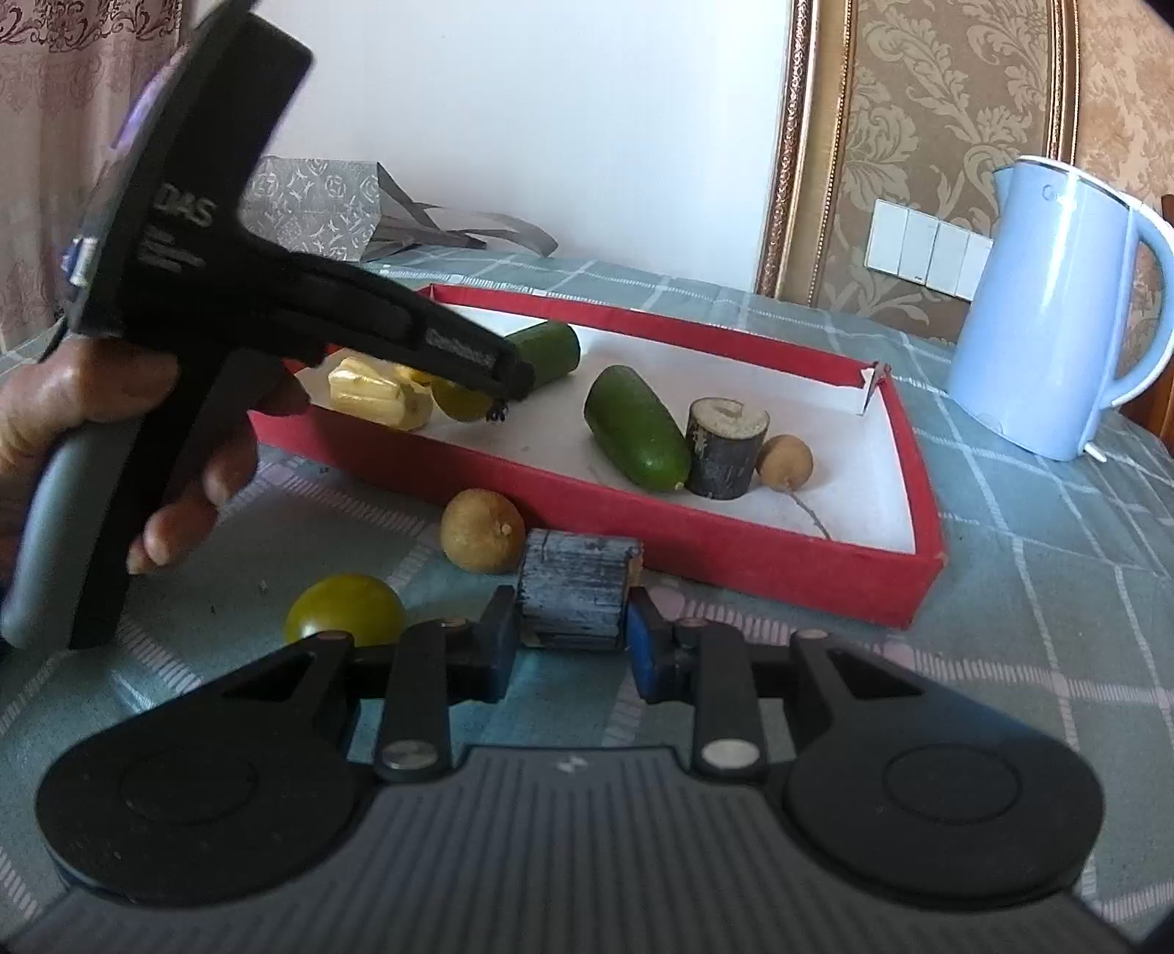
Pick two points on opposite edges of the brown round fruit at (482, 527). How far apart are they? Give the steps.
Real span ≈ 2.8 cm
Edge pixels: (478, 572), (487, 490)
Apparent span = √((487 - 478)² + (572 - 490)²) = 82 px
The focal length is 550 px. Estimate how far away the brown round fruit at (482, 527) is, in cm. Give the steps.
Distance from the camera = focal length × real span / apparent span = 550 × 2.8 / 82 = 18.8 cm
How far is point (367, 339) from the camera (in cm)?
13.0
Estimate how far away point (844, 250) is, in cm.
58.0
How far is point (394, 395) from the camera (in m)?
0.248
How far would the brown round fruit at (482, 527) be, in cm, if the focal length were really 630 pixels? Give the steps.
Distance from the camera = focal length × real span / apparent span = 630 × 2.8 / 82 = 21.5 cm
